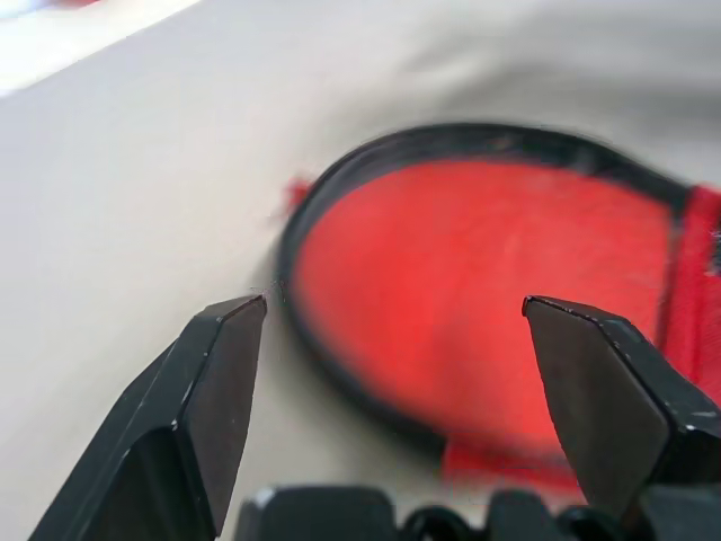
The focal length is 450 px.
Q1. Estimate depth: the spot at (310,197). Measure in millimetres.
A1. It's 203 millimetres away.

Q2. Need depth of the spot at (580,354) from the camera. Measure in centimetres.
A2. About 8.0 centimetres.

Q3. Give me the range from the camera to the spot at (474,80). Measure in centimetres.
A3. 31.5 centimetres or so.

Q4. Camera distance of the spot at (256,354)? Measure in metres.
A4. The depth is 0.097 metres.

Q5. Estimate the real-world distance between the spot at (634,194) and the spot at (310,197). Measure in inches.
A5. I'd say 6.1 inches.

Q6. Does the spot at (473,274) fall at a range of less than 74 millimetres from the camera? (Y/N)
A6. N

